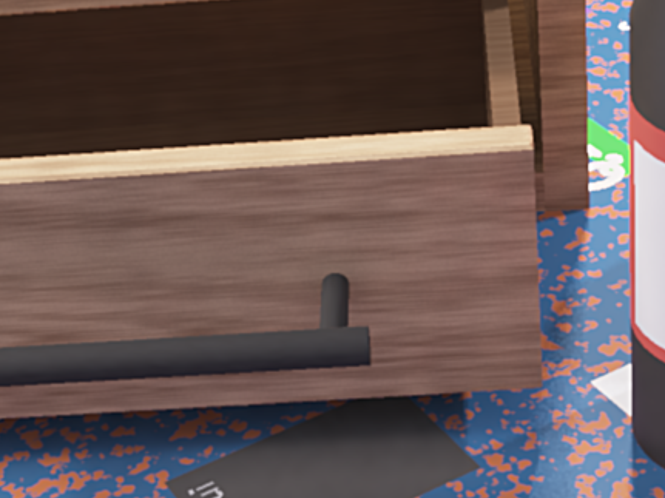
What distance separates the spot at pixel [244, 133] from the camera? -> 720 millimeters.
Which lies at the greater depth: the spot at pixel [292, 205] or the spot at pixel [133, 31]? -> The spot at pixel [133, 31].
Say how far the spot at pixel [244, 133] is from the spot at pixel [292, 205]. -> 172 millimeters.
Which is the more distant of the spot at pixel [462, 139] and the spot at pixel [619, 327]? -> The spot at pixel [619, 327].
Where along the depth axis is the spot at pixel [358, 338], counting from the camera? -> 536 millimeters.
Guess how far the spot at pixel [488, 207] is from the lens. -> 550 millimeters.
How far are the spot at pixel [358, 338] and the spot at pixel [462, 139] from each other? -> 62 millimeters.
